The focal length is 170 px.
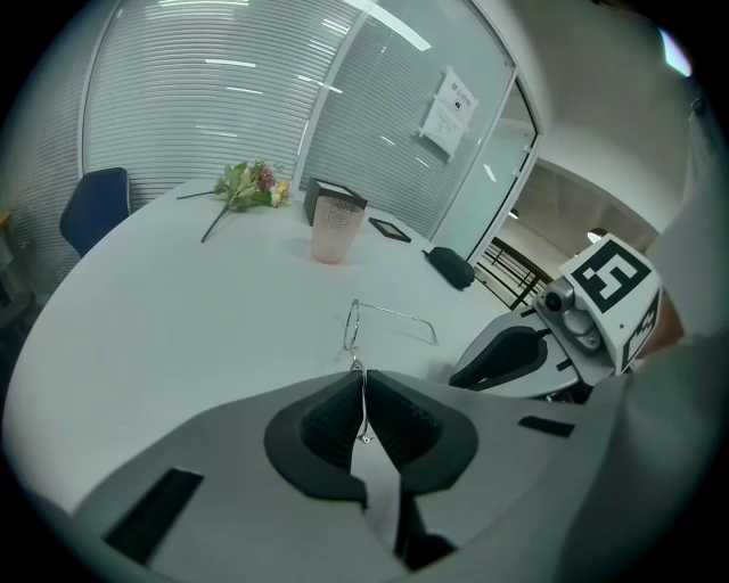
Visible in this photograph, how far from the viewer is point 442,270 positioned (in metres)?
0.45

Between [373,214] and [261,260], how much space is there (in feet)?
2.13

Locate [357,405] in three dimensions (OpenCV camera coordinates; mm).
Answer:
(-4, 70, 92)

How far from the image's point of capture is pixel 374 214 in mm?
779

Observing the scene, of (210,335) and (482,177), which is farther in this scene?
(482,177)

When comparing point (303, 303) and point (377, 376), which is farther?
point (303, 303)

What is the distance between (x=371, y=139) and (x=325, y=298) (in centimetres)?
87.7

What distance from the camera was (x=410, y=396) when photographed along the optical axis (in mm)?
69

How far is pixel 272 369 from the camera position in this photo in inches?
4.96

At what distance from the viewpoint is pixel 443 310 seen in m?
0.30

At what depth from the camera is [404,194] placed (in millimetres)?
965

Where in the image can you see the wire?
(362, 393)

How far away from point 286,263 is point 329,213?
0.10 metres

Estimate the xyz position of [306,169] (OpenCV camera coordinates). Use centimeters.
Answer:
(-25.5, -54.3, 66.5)

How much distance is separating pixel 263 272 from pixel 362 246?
9.77 inches

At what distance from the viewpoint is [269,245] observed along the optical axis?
0.878 feet

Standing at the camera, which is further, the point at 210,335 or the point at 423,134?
the point at 423,134

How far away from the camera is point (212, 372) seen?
0.10m
